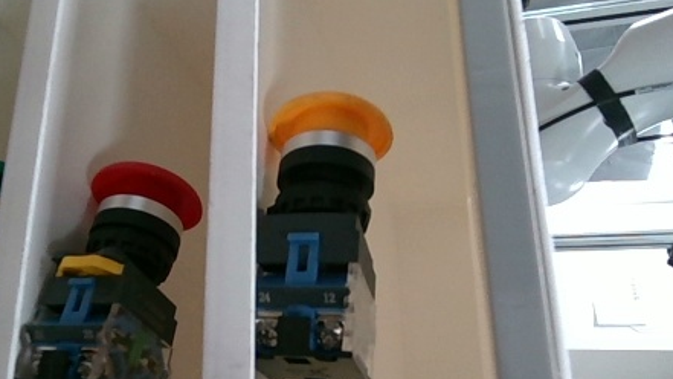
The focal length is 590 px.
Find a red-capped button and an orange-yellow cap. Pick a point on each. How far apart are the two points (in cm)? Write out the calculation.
Red-capped button: at (132, 176), depth ≈ 18.6 cm
Orange-yellow cap: at (322, 110), depth ≈ 17.1 cm
Gap in the image plane ≈ 6.1 cm
Depth gap = 18.6 - 17.1 = 1.5 cm
Distance = √(gap in the image plane² + depth gap²) = √(6.1² + 1.5²) = 6.3 cm
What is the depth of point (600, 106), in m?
0.614
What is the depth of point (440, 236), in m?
0.313
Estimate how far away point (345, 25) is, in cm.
22.6
